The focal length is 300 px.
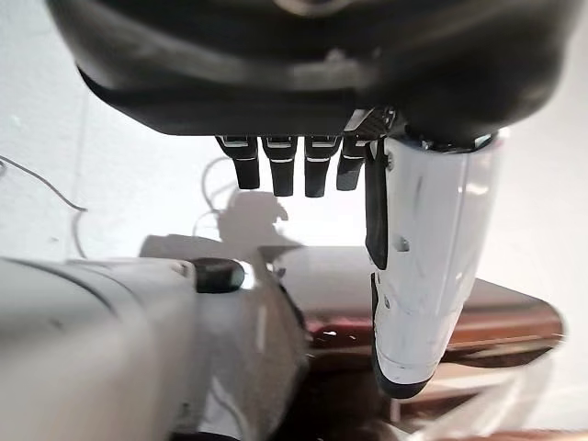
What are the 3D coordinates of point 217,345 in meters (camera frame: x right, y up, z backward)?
(-0.161, -0.242, -0.550)

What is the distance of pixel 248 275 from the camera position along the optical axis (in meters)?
0.573

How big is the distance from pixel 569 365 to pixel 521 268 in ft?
0.845

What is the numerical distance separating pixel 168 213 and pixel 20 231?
0.775ft

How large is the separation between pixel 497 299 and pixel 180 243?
0.494 meters

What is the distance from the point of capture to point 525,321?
0.273 metres

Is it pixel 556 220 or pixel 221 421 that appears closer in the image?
pixel 221 421

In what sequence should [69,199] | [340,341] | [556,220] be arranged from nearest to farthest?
[340,341] → [69,199] → [556,220]

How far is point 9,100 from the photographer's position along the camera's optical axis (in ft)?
1.685

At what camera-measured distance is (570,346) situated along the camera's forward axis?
2.348ft

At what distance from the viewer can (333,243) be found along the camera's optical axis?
0.615m

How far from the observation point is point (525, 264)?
71.9 cm

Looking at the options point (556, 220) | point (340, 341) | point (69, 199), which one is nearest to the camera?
point (340, 341)

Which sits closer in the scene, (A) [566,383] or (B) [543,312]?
(B) [543,312]

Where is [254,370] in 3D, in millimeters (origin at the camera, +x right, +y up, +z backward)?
(-92, -292, -558)

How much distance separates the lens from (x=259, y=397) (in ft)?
1.819

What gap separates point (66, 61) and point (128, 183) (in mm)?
255

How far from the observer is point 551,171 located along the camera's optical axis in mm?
763

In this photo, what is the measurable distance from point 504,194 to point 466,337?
0.613m

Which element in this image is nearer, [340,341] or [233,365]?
[340,341]

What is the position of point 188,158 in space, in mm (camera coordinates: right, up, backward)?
(-220, 109, -566)

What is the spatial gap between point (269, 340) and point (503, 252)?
58.3 cm

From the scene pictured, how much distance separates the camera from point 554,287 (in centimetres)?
73.2
